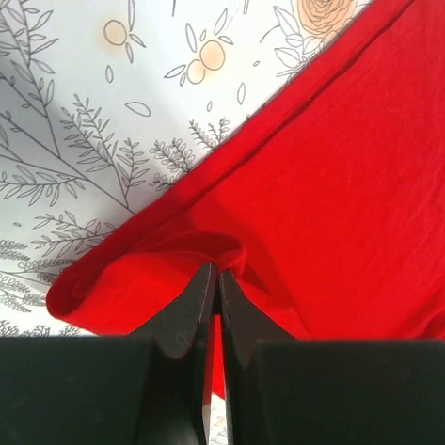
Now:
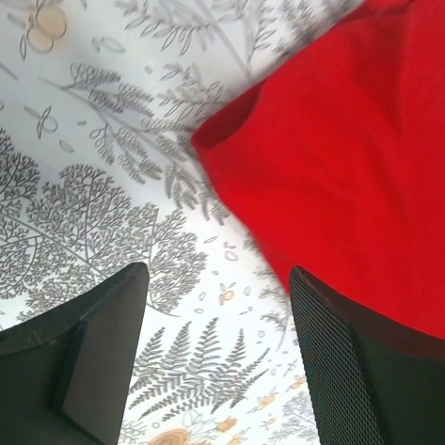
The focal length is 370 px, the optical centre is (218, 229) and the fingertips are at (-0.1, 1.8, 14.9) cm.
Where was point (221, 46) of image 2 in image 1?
[94, 191]
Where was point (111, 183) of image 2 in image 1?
out of view
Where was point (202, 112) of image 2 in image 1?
[83, 245]
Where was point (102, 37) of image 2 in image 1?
out of view
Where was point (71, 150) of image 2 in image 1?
out of view
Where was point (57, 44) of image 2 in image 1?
out of view
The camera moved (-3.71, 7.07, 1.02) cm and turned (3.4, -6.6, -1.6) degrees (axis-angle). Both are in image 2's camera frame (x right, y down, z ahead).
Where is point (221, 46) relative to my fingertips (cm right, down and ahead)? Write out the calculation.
Match in image 1: (94, 191)
Lens distortion: small
Corrected for the turn = (94, 191) rotated by (-3.4, 6.6, 1.6) degrees = (141, 211)
Disparity in y = 211 − 46 = 165 px
Pixels from centre = 211 − 229 = -18 px
Depth = (focal length × move down − pixels from centre × move ahead) / disparity = (370 × 7.07 − (-18) × 1.02) / 165 = (2615.9 − (-18.36)) / 165 = 2634.26 / 165 = 16.0 cm
Right of the camera = (x − centre x) × depth / focal length = (221 − 218) × 16.0 / 370 = 0.1 cm
Down from the camera = (y − centre y) × depth / focal length = (46 − 229) × 16.0 / 370 = -7.9 cm
Offset = (right, down, depth) − fingertips = (0.1, -7.9, 16.0) − (-0.1, 1.8, 14.9) = (0.2, -9.7, 1.1) cm
Between the fingers? no
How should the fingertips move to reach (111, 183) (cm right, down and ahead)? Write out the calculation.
Match in image 1: out of view, so can't triangulate
Depth by eye ≈ 16.9 cm
Right of the camera = (x − centre x) × depth / focal length = (111 − 218) × 16.9 / 370 = -4.9 cm
Down from the camera = (y − centre y) × depth / focal length = (183 − 229) × 16.9 / 370 = -2.1 cm
Offset = (right, down, depth) − fingertips = (-4.9, -2.1, 16.9) − (-0.1, 1.8, 14.9) = (-4.8, -3.9, 2.0) cm
Between the fingers? no
